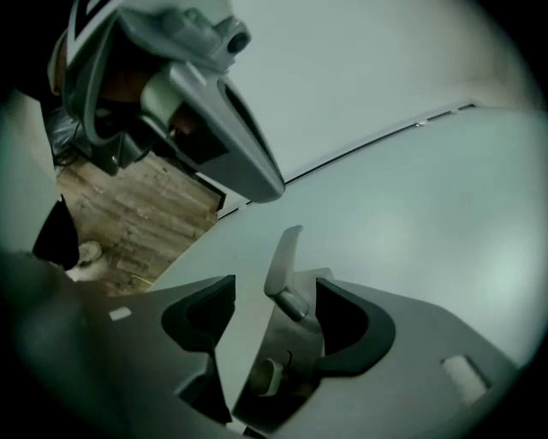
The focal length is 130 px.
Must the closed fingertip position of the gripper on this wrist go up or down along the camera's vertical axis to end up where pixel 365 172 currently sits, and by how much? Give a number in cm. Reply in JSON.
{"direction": "up", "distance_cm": 26.2}

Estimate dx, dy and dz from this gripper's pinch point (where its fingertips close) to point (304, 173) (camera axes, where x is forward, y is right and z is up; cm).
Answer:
(64.0, 18.5, 31.8)

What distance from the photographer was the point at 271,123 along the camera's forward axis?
2.083 ft

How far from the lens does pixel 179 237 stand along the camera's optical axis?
81.6cm

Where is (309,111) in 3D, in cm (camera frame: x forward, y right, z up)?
(54.4, 17.9, 55.0)

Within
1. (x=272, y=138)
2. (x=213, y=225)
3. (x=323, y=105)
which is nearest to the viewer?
(x=323, y=105)

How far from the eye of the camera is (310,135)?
2.105 ft

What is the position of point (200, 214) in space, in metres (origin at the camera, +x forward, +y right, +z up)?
(1.011, -0.631, 0.023)

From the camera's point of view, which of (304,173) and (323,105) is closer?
(323,105)

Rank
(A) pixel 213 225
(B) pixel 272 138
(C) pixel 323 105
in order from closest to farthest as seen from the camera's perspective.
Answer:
(C) pixel 323 105
(B) pixel 272 138
(A) pixel 213 225

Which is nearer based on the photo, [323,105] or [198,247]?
[323,105]

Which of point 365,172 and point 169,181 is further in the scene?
point 169,181

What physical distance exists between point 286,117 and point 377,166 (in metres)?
0.526

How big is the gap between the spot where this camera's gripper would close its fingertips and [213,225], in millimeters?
1117

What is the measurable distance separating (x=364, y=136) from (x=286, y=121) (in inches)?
17.14

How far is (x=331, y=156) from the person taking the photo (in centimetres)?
65.4

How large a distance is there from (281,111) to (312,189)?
0.454 m

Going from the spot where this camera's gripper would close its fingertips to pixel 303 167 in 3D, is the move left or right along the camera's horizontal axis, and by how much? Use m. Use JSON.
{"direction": "right", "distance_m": 0.181}

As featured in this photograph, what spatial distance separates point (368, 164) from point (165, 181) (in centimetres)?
133.5

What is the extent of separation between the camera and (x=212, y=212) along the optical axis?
1114 mm

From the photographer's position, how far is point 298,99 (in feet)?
1.664

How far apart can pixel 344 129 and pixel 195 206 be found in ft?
3.899

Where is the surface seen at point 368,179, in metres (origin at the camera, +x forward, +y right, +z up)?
(0.490, 0.418, 0.169)

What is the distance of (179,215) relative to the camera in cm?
85.4

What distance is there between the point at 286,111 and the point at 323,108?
0.192 meters

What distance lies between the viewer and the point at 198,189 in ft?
3.414

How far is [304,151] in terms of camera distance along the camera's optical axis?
72.2cm
